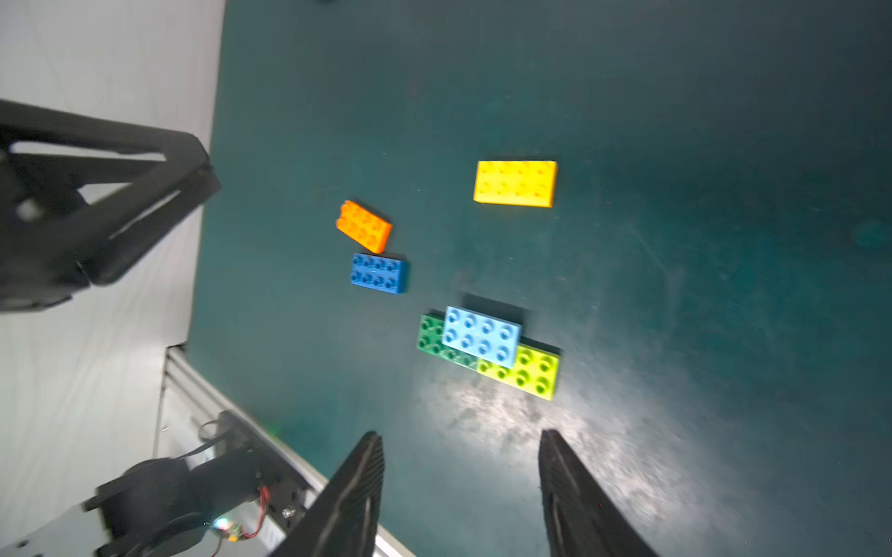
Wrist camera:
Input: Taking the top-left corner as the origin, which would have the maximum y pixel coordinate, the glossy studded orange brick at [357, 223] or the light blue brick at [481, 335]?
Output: the light blue brick
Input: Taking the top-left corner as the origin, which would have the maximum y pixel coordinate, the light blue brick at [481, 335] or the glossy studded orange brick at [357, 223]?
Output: the light blue brick
